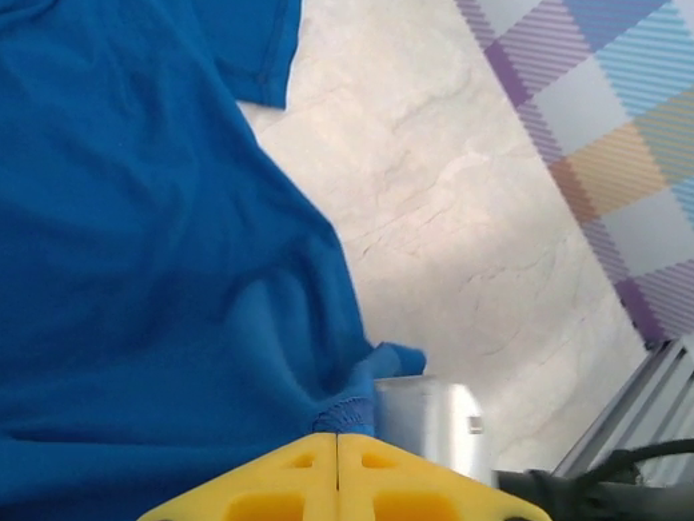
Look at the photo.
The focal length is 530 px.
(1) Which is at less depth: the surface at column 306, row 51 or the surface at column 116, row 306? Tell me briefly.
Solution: Looks like the surface at column 116, row 306.
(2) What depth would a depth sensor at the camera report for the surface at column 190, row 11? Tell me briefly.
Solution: 38.4 cm or so.
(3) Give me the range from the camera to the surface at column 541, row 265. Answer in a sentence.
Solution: That's 54.5 cm.
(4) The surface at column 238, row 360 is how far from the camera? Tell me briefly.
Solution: Roughly 32.3 cm from the viewpoint.
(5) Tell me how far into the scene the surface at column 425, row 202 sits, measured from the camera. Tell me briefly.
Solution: Looks like 48.0 cm.
